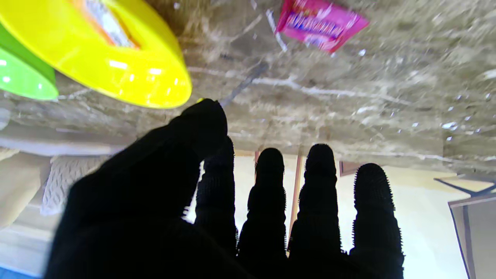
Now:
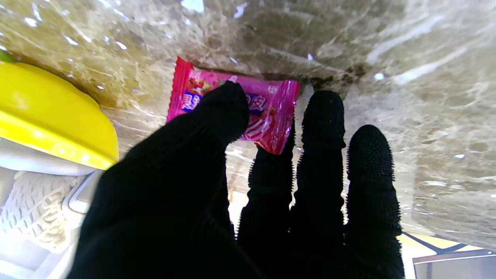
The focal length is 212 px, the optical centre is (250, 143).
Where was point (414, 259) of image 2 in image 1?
[449, 203]
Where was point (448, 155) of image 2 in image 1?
out of view
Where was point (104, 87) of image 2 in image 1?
[179, 5]
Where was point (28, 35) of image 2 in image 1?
out of view
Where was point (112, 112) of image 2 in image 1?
hidden
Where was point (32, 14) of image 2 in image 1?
out of view
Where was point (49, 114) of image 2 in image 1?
[144, 19]
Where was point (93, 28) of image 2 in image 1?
out of view
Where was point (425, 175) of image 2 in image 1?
[483, 64]
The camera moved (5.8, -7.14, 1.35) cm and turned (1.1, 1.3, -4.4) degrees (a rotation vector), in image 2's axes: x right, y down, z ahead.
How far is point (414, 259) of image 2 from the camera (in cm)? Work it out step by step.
Same point in image 1: (449, 203)
Lens distortion: small
Corrected for the turn = (449, 203) rotated by (-1.1, -1.3, 4.4) degrees = (436, 221)
Parallax in y = 221 - 259 = -38 px
Pixels from centre = 221 - 143 = 78 px
Depth = (focal length × move down - pixels from centre × move ahead) / parallax = (212 × (-7.14) - 78 × 1.35) / (-38) = (-1513.68 - 105.3) / (-38) = -1618.98 / (-38) = 42.6 cm
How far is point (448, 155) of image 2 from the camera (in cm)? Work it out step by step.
Same point in image 1: out of view, so can't triangulate
Estimated depth ≈ 12.9 cm
